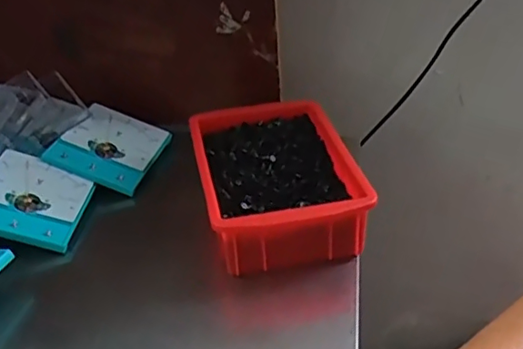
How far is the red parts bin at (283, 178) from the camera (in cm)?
53.4
